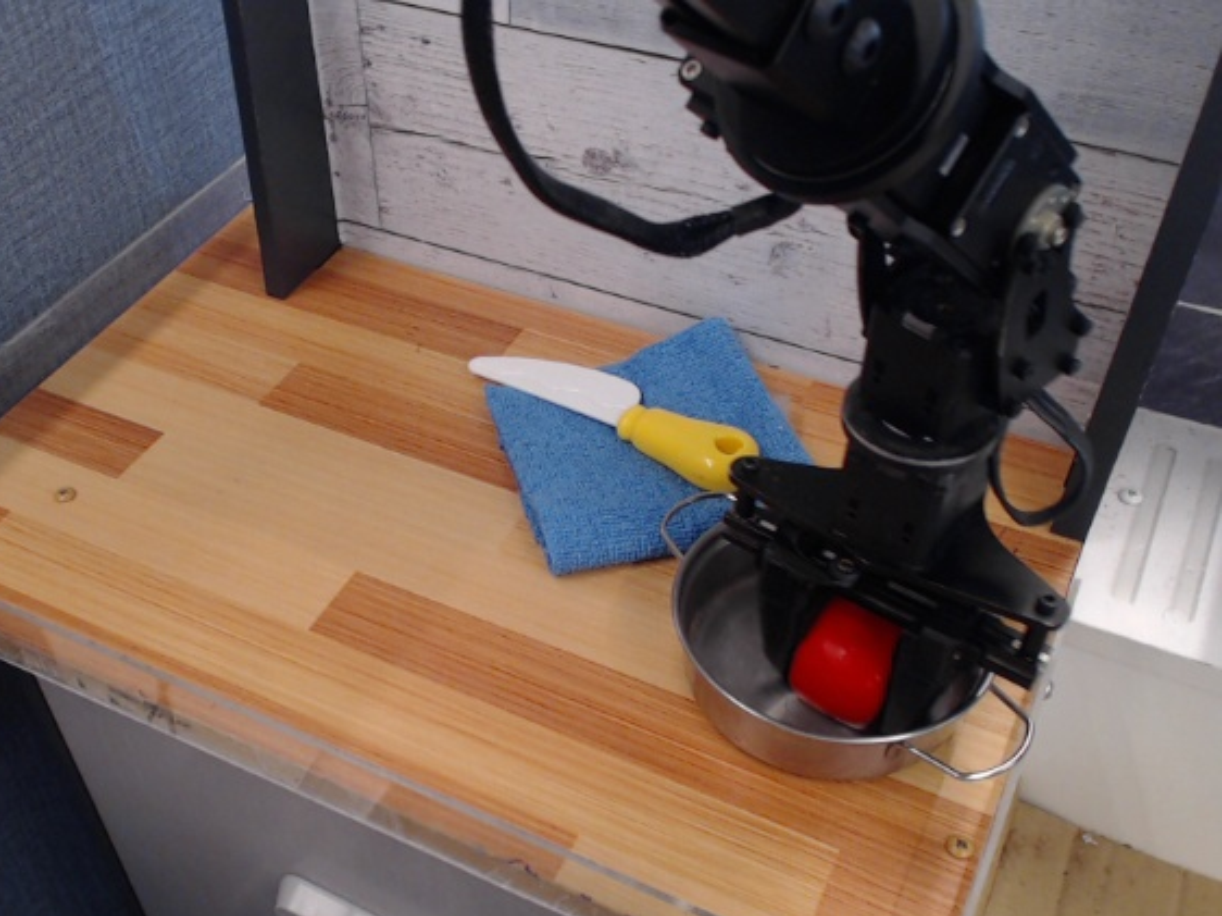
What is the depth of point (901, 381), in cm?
33.1
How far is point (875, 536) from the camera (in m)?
0.366
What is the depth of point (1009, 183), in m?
0.272
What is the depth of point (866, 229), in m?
0.316
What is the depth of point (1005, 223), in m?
0.279
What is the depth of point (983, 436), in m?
0.338
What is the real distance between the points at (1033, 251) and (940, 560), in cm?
10.8
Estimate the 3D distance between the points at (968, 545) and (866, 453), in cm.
5.5
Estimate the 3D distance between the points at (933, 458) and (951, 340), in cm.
3.3
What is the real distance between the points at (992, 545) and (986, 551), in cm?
0.4
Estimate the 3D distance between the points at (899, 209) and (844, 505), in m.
0.120
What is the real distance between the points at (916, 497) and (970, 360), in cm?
4.7
